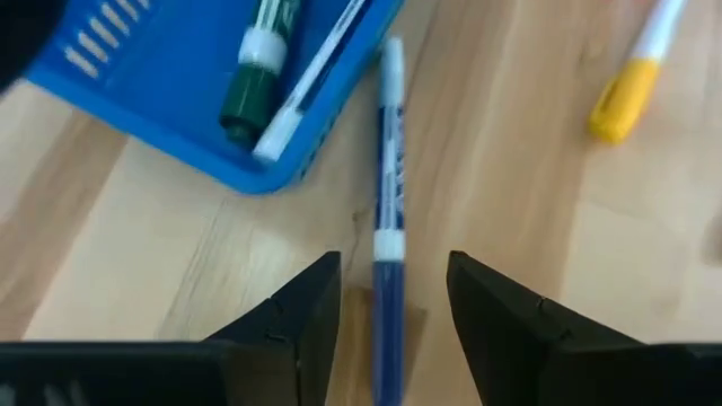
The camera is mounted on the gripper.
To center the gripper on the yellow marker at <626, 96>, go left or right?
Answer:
right
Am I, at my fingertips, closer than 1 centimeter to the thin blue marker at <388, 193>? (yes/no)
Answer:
no
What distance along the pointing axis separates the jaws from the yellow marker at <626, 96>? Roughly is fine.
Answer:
roughly 5 centimeters
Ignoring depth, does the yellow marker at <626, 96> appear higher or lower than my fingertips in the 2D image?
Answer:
higher
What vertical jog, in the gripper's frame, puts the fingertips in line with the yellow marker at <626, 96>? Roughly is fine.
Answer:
5 centimeters up
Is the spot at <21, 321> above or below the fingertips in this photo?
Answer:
below
